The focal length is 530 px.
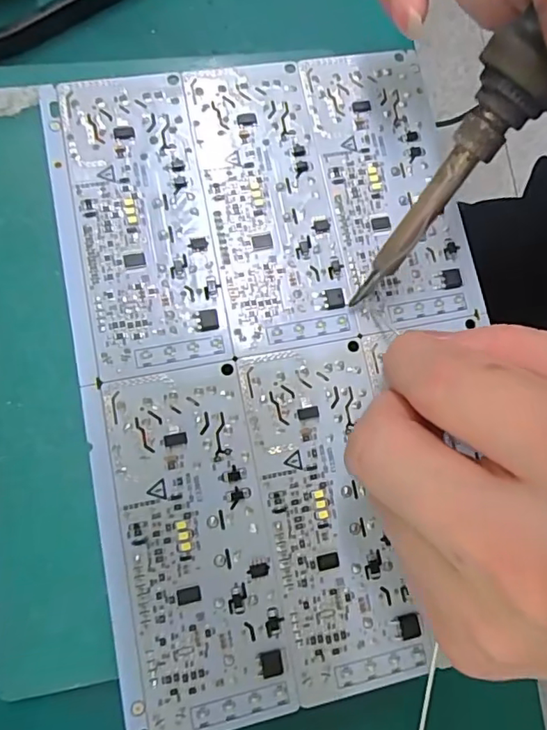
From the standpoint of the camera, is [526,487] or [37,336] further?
[37,336]

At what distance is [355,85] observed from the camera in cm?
19.4

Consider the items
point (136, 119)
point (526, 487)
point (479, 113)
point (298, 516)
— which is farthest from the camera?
point (136, 119)

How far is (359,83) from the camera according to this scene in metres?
0.194

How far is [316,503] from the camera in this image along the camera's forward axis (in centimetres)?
16.6

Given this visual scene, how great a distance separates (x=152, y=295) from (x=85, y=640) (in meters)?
0.112

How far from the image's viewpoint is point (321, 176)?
186 millimetres

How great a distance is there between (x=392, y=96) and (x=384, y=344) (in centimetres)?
9.4

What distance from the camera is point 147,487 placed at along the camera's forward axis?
0.540 feet

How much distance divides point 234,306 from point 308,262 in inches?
1.16

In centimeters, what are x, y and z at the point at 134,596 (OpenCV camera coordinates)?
(-4.0, 6.7, 15.9)

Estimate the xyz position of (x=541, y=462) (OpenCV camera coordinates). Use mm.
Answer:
(53, 19, 102)

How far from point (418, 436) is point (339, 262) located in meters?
0.077

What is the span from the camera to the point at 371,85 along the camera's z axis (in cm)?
19.4

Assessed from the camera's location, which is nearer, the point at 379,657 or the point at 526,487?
the point at 526,487

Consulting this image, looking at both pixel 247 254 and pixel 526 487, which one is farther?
pixel 247 254

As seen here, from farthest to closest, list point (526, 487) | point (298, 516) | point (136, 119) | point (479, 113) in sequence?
point (136, 119), point (298, 516), point (479, 113), point (526, 487)

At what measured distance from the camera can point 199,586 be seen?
0.160m

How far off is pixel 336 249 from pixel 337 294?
0.017 meters

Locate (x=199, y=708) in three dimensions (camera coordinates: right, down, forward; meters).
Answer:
(-0.021, 0.097, 0.153)

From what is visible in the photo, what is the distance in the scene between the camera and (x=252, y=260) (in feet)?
0.590

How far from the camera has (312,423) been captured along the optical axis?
17.1cm

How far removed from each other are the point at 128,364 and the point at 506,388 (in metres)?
0.113
